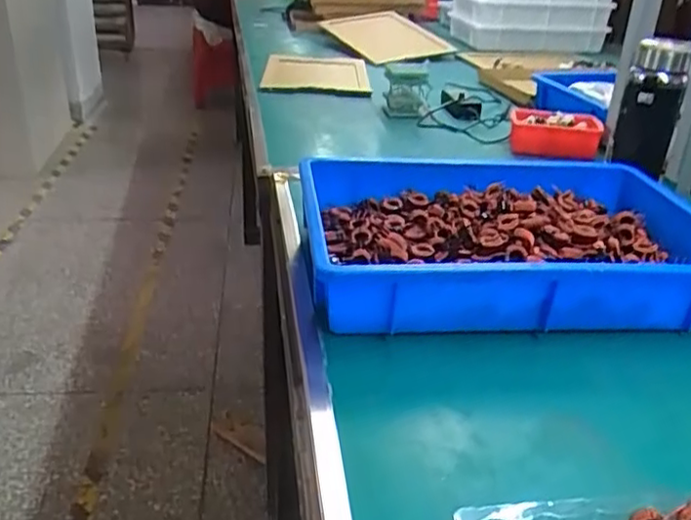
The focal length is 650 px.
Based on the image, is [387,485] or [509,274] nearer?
[387,485]

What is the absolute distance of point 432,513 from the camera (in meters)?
0.42

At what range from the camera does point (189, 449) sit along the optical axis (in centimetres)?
144.9

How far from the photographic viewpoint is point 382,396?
21.62 inches

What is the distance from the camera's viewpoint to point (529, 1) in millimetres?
2402

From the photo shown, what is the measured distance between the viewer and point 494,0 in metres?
2.41

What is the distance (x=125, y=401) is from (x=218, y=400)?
0.29 metres

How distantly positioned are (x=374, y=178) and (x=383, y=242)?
135 mm

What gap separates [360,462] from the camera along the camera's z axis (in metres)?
0.48

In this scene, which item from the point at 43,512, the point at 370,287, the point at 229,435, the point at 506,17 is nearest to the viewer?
the point at 370,287

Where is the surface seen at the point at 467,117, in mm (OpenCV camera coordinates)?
(270, -316, 1452)

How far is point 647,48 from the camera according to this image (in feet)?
2.91

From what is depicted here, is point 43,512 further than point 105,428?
No

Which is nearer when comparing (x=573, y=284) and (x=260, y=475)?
(x=573, y=284)

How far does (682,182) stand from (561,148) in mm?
211

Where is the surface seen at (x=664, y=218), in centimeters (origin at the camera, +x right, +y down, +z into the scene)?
(42.3, -5.5, 86.7)

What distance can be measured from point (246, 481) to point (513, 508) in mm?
1108

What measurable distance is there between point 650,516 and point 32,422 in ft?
4.45

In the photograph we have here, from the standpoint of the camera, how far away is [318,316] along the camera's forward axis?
645 millimetres

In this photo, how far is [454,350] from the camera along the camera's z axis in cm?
60.0

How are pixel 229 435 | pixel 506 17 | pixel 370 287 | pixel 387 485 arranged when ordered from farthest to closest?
pixel 506 17, pixel 229 435, pixel 370 287, pixel 387 485

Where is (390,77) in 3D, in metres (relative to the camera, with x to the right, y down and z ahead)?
(0.107, -0.429, 1.538)

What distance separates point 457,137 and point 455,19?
1.66m
